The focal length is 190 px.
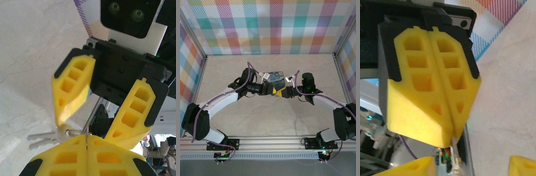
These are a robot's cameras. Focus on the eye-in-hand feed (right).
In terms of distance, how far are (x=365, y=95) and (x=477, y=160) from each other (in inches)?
11.07

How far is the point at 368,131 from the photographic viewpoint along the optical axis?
1386mm

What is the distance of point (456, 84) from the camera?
0.11m

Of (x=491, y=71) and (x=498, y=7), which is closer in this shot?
(x=491, y=71)

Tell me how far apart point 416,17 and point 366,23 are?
3.0 cm

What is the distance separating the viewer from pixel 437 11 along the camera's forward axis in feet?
0.43

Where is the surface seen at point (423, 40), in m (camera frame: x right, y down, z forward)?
(-0.013, -0.026, 0.109)

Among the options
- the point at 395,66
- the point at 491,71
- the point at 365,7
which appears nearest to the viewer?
the point at 395,66

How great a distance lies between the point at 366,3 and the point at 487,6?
0.62 metres

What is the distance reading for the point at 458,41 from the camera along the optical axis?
11.9cm

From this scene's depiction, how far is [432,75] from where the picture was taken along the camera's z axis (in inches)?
3.89

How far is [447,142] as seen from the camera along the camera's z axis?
9.2 cm

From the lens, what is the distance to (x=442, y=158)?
532 mm

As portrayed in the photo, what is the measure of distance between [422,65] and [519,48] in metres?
0.44

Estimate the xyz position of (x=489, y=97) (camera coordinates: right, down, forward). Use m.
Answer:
(0.110, 0.025, 0.496)

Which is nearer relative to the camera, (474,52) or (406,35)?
(406,35)

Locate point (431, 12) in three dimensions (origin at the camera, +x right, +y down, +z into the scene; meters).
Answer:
(-0.010, -0.049, 0.128)

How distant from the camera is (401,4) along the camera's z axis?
0.12m

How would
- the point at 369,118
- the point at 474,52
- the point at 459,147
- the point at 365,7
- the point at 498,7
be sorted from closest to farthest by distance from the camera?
the point at 365,7
the point at 459,147
the point at 498,7
the point at 474,52
the point at 369,118

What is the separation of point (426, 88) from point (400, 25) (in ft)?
0.13

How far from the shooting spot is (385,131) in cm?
138.8

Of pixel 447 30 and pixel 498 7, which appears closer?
pixel 447 30

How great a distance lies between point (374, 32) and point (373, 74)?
3.9 centimetres
